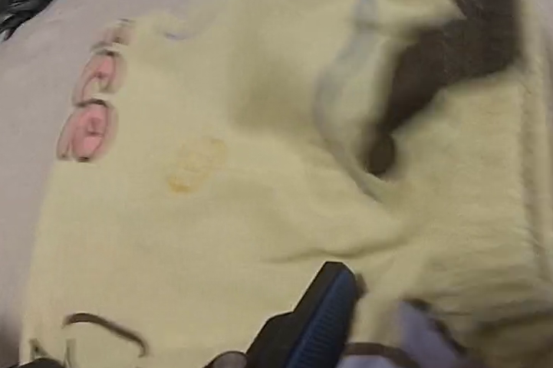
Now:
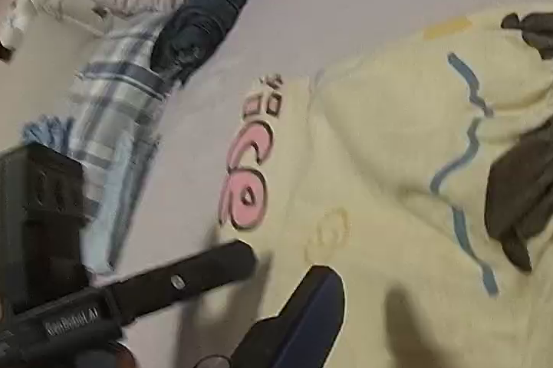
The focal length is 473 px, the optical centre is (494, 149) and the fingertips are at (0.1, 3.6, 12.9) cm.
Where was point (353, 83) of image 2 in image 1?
[229, 6]
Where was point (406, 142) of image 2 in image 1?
[287, 62]
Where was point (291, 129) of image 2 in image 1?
[150, 56]
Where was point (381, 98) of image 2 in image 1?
[260, 21]
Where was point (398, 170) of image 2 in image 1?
[276, 89]
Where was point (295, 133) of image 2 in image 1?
[155, 59]
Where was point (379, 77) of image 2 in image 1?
[260, 2]
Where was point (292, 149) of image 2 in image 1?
[151, 76]
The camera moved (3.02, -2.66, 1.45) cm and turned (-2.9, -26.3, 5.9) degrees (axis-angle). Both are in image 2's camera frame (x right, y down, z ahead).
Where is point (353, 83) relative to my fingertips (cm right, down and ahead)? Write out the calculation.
Match in image 1: (229, 6)
Lens distortion: too large to triangulate
Estimated depth ≈ 18.1 cm
Right of the camera ≈ -5.6 cm
Down from the camera ≈ -2.6 cm
From the fingertips = (right, down, depth) − fingertips = (-5.6, -2.6, 18.1) − (0.1, 3.6, 12.9) = (-5.7, -6.2, 5.2) cm
Would closing now pinch that exact spot? no
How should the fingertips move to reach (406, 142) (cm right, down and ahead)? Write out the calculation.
Match in image 1: (287, 62)
Lens distortion: too large to triangulate
Estimated depth ≈ 15.2 cm
Right of the camera = (x − centre x) × depth ÷ focal length = (406 − 494) × 15.2 ÷ 473 = -2.8 cm
Down from the camera = (y − centre y) × depth ÷ focal length = (142 − 149) × 15.2 ÷ 473 = -0.2 cm
From the fingertips = (right, down, depth) − fingertips = (-2.8, -0.2, 15.2) − (0.1, 3.6, 12.9) = (-2.9, -3.8, 2.3) cm
Would closing now pinch that exact spot? no
